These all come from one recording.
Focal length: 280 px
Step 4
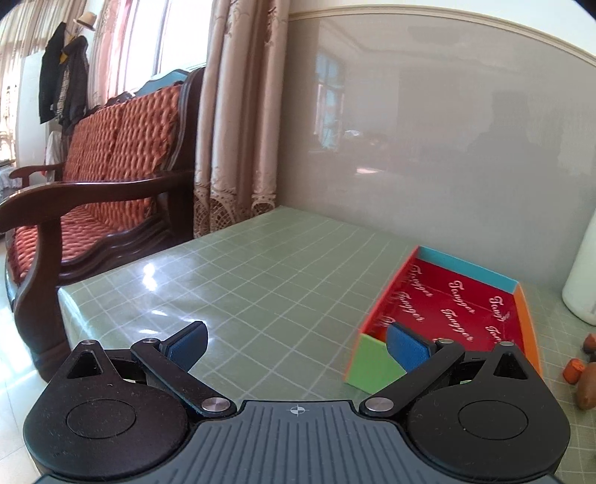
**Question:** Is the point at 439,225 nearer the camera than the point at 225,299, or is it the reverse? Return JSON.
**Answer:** {"answer": "point at 225,299"}

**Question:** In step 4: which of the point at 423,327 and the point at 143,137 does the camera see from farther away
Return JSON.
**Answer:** {"answer": "point at 143,137"}

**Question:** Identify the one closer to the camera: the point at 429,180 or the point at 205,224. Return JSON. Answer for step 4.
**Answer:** {"answer": "point at 429,180"}

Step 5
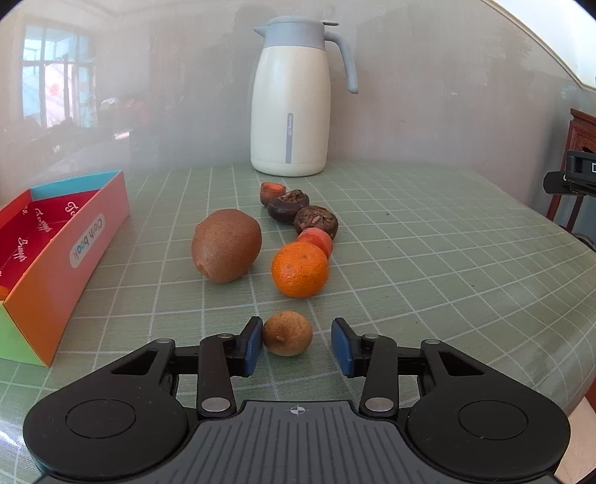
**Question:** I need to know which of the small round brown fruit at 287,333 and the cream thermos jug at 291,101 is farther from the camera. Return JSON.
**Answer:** {"answer": "cream thermos jug"}

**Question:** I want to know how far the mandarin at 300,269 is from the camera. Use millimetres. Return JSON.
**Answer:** {"answer_mm": 175}

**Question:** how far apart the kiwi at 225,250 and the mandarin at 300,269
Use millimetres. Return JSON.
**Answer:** {"answer_mm": 51}

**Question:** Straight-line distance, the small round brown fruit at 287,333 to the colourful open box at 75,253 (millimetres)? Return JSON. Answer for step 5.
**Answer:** {"answer_mm": 177}

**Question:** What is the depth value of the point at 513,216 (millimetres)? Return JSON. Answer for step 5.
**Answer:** {"answer_mm": 368}

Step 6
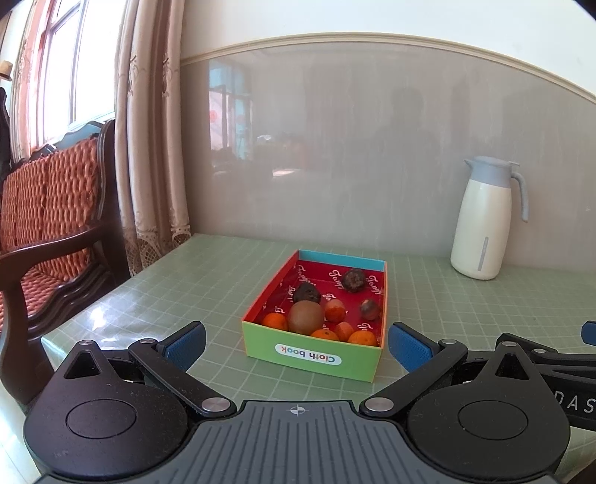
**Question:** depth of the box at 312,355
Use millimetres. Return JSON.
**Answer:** {"answer_mm": 297}

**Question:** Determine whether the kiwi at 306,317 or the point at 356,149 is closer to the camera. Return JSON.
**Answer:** {"answer": "kiwi at 306,317"}

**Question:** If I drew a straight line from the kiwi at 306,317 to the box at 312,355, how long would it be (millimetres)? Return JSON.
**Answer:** {"answer_mm": 61}

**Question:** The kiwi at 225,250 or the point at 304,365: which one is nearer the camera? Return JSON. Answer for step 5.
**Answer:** {"answer": "point at 304,365"}

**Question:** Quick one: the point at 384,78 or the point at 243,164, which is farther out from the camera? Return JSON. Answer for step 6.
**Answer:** {"answer": "point at 243,164"}

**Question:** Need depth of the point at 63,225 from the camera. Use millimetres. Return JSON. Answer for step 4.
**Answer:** {"answer_mm": 796}

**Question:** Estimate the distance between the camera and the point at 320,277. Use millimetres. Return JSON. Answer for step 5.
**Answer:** {"answer_mm": 179}

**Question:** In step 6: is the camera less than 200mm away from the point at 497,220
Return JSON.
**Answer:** {"answer": false}

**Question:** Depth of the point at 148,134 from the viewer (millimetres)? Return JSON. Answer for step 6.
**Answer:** {"answer_mm": 614}

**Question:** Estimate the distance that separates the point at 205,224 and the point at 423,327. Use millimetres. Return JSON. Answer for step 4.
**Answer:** {"answer_mm": 560}

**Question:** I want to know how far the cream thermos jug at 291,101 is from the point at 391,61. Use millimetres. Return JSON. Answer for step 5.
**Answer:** {"answer_mm": 288}

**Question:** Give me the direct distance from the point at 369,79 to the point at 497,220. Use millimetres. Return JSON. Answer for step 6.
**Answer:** {"answer_mm": 427}

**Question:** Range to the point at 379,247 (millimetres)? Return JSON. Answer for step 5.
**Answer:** {"answer_mm": 258}

